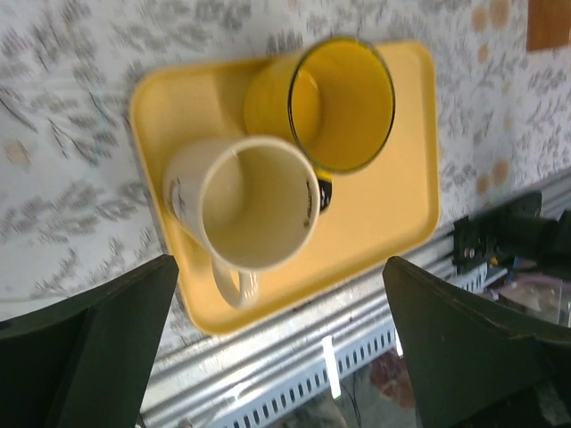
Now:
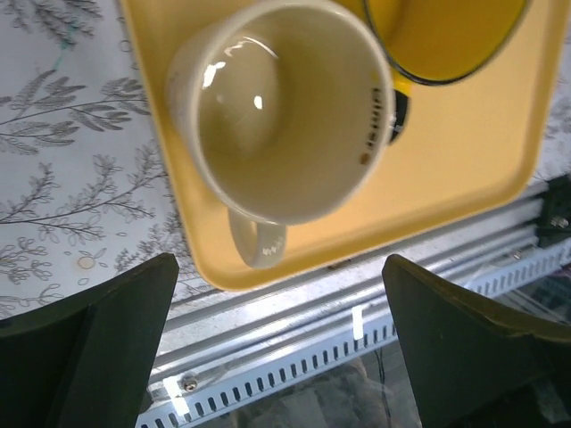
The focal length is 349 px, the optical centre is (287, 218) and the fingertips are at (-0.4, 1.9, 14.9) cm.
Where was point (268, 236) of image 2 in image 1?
[248, 282]
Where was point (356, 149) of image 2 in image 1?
[300, 218]
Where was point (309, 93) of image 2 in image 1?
[265, 182]
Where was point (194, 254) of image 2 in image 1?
[187, 305]
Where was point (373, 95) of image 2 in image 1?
[306, 186]
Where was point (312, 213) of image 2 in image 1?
[276, 262]
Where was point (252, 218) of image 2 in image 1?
[236, 268]
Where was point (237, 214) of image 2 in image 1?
[223, 269]
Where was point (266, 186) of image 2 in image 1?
[241, 248]
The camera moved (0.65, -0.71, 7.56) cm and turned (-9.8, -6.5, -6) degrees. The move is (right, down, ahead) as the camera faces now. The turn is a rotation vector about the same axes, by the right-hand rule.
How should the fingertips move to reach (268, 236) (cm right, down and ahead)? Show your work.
Same point in image 1: (248, 282)
Lens distortion: small, but there's too little parallax to triangulate reliably
Depth ≈ 15.6 cm
Right of the camera = (x - centre x) × depth / focal length = (268 - 287) × 15.6 / 349 = -0.8 cm
Down from the camera = (y - centre y) × depth / focal length = (236 - 218) × 15.6 / 349 = 0.8 cm
Offset = (right, down, depth) - fingertips = (-0.8, 0.8, 15.6) - (-0.4, 1.9, 14.9) = (-0.4, -1.1, 0.7) cm
Would the fingertips close on that exact spot? maybe
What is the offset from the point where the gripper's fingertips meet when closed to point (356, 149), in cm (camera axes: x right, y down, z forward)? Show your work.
Same point in image 1: (300, 218)
Lens distortion: small, but there's too little parallax to triangulate reliably
Depth ≈ 15.0 cm
Right of the camera = (x - centre x) × depth / focal length = (356 - 287) × 15.0 / 349 = 3.0 cm
Down from the camera = (y - centre y) × depth / focal length = (149 - 218) × 15.0 / 349 = -3.0 cm
Offset = (right, down, depth) - fingertips = (3.0, -3.0, 15.0) - (-0.4, 1.9, 14.9) = (3.4, -4.9, 0.1) cm
Would the fingertips close on that exact spot? no
